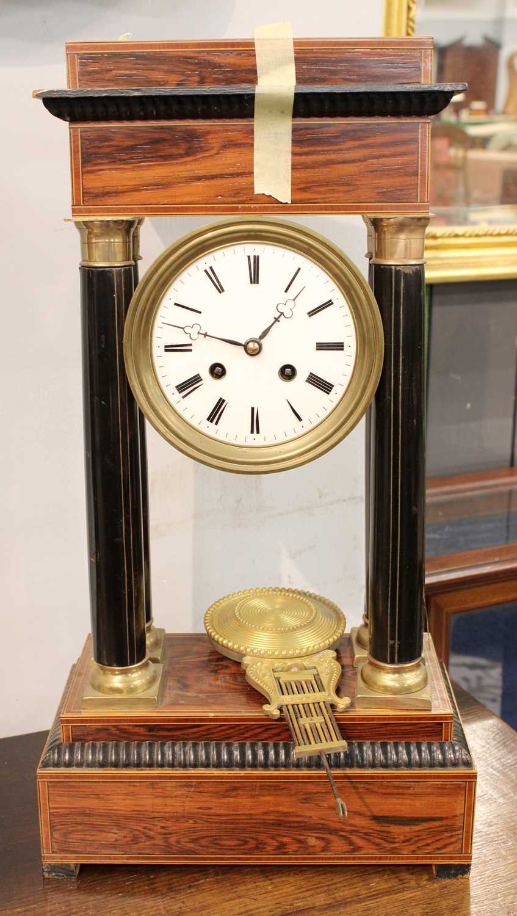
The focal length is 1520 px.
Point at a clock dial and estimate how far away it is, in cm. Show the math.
Location: (253, 344)
Edge pixels: (124, 328), (381, 363)
Size in pixels = √((381 - 124)² + (363 - 328)²) = 259 px
Real size ≈ 14.2 cm
Distance = focal length · real size / size in pixels = 1520 · 14.2 / 259 = 83.3 cm
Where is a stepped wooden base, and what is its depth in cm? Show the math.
Location: (250, 781)
Edge pixels: (38, 774), (473, 789)
Size in pixels = √((473 - 38)² + (789 - 774)²) = 435 px
Real size ≈ 24.8 cm
Distance = focal length · real size / size in pixels = 1520 · 24.8 / 435 = 86.7 cm
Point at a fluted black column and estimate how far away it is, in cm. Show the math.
Location: (398, 465)
Edge pixels: (394, 692), (405, 216)
Size in pixels = √((405 - 394)² + (692 - 216)²) = 476 px
Real size ≈ 26.7 cm
Distance = focal length · real size / size in pixels = 1520 · 26.7 / 476 = 85.3 cm
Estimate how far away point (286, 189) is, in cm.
80.6
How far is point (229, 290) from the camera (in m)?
0.829
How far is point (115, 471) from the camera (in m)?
0.843
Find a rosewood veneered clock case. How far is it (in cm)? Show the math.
Location: (253, 404)
Edge pixels: (246, 45), (259, 859)
Size in pixels = √((259 - 246)² + (859 - 45)²) = 814 px
Real size ≈ 45.3 cm
Distance = focal length · real size / size in pixels = 1520 · 45.3 / 814 = 84.6 cm
